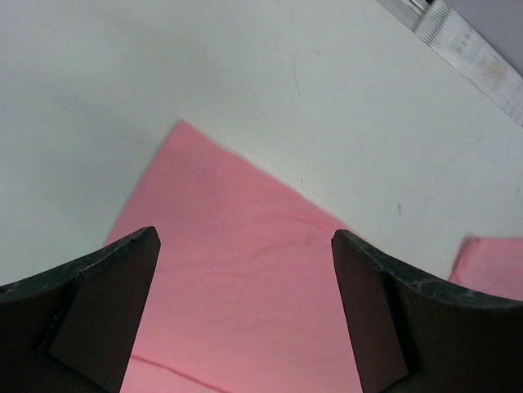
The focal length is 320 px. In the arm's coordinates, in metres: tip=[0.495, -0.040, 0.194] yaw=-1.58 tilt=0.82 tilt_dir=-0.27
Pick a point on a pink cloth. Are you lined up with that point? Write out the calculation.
Pink cloth: at (243, 317)
Spot straight below the gripper: (204, 200)
Gap right in the picture ≈ 0.041 m
Gap up in the picture ≈ -0.127 m
Picture right, in the arm's axes = (cos(yaw), sin(yaw)) = (cos(-1.58), sin(-1.58)) = (-0.009, -1.000)
Picture up, in the arm's axes = (-sin(yaw), cos(yaw)) = (1.000, -0.009)
Move = gap right * picture right + gap up * picture up = 0.041 * (-0.009, -1.000) + (-0.127) * (1.000, -0.009) = (-0.127, -0.040) m
New position = tip + move = (0.495, -0.040) + (-0.127, -0.040) = (0.368, -0.080) m
Length of the move = sqrt((-0.127)^2 + (-0.040)^2) = 0.133 m
Lined up (within 0.02 m)? 0.133 >= 0.02, so no
